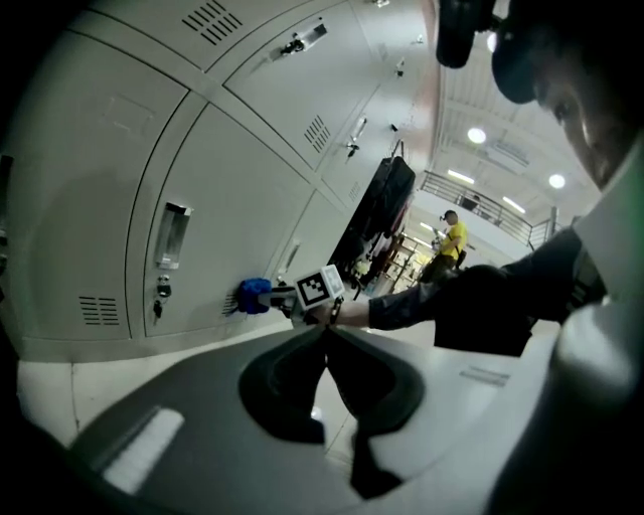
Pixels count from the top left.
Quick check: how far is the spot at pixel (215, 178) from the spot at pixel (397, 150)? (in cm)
179.6 centimeters
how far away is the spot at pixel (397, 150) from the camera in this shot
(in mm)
1329 millimeters
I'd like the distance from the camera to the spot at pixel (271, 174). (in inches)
10.3 inches
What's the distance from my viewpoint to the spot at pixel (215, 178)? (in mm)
189 millimeters
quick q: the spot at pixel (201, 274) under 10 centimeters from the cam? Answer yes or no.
no
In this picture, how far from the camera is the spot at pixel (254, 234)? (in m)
0.301 meters
